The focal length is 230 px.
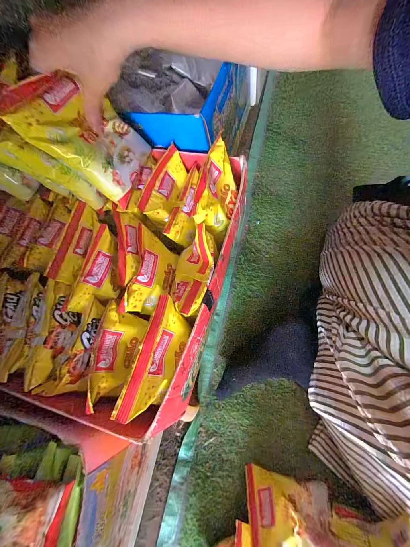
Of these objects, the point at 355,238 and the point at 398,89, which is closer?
the point at 398,89

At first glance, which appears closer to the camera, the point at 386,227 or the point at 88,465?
the point at 88,465

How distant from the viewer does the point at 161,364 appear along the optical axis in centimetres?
24.2

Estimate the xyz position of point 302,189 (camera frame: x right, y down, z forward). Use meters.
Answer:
(0.260, -0.219, 0.587)

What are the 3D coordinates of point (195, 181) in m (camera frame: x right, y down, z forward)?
(-0.012, -0.136, 0.343)

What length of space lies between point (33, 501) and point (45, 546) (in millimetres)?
37

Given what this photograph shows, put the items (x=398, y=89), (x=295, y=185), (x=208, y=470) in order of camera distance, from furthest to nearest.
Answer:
(x=295, y=185) → (x=208, y=470) → (x=398, y=89)

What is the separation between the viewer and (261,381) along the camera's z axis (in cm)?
43.9

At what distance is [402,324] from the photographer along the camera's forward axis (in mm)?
168

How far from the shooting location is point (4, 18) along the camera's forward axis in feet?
1.206

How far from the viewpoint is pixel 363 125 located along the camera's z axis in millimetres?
620

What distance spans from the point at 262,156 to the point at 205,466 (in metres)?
0.728

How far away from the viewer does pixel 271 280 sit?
1.633ft

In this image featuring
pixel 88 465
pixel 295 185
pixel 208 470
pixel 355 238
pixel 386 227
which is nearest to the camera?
pixel 88 465

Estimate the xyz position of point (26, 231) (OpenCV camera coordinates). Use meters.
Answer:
(-0.247, -0.058, 0.342)

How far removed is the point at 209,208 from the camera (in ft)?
0.893

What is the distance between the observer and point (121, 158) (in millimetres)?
300

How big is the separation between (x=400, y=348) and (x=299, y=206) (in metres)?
0.471

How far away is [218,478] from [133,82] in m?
0.664

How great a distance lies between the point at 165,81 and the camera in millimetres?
380

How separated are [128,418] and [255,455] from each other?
323 mm

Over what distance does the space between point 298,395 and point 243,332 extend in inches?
6.11

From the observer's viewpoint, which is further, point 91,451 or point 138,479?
point 138,479
